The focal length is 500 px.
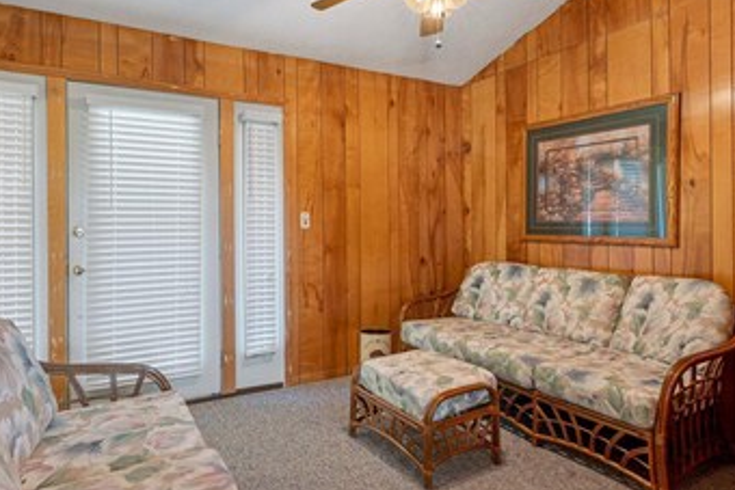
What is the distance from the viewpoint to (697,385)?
2388 mm

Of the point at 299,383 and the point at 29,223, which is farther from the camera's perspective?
the point at 299,383

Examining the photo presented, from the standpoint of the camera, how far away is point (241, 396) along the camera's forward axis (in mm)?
3451

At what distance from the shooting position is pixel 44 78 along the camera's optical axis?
273cm

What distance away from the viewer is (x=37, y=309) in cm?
278

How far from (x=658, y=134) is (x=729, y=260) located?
82 centimetres

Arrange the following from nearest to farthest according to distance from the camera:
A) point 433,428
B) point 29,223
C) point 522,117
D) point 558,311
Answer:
1. point 433,428
2. point 29,223
3. point 558,311
4. point 522,117

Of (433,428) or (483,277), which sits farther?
(483,277)

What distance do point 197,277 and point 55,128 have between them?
1259 millimetres

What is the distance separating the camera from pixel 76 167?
9.36 ft

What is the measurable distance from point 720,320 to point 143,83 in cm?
350

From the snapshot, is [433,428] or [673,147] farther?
[673,147]

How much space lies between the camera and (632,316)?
3.00 m

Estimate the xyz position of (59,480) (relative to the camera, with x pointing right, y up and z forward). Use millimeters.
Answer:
(-930, -701, 1446)

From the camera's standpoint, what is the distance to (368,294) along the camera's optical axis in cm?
405

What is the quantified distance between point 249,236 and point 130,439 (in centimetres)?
195

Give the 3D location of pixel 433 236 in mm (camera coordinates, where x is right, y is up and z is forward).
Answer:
(541, 89, 4375)

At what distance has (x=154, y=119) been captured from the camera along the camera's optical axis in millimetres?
3094

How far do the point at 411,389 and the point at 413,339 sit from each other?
1174 mm

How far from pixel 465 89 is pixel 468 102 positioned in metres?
0.12

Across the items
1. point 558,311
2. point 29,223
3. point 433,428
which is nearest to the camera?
point 433,428

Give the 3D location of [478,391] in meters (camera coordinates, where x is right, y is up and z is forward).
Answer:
(0.53, -0.71, 2.52)

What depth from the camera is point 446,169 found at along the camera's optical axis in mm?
4422
